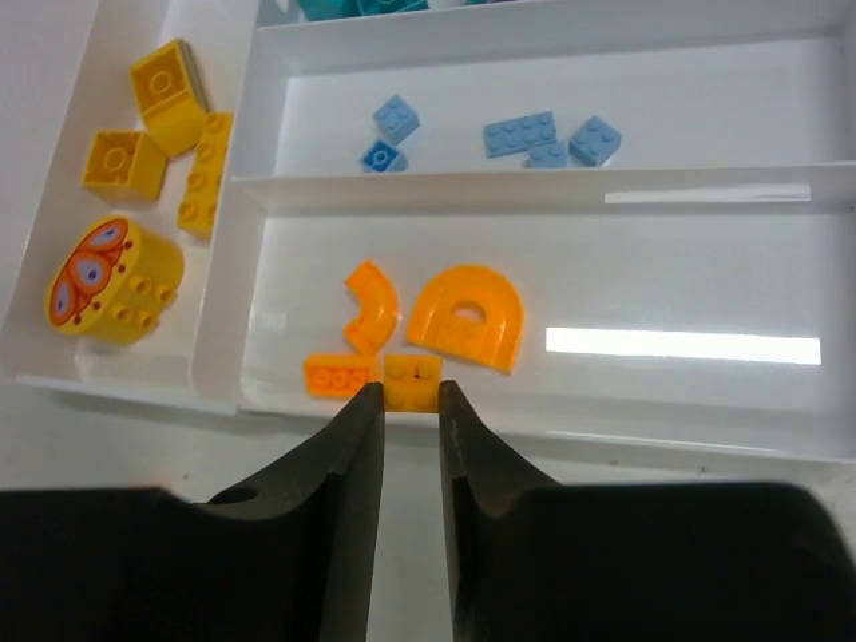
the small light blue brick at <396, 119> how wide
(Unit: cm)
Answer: 1.9 cm.
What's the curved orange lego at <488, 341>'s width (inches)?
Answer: 1.8 in.
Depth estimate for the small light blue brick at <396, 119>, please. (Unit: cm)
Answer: 25.1 cm.
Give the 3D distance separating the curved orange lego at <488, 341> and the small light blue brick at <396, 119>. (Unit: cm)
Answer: 11.6 cm.
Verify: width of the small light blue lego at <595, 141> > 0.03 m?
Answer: No.
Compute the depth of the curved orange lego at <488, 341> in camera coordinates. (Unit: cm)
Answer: 22.0 cm.
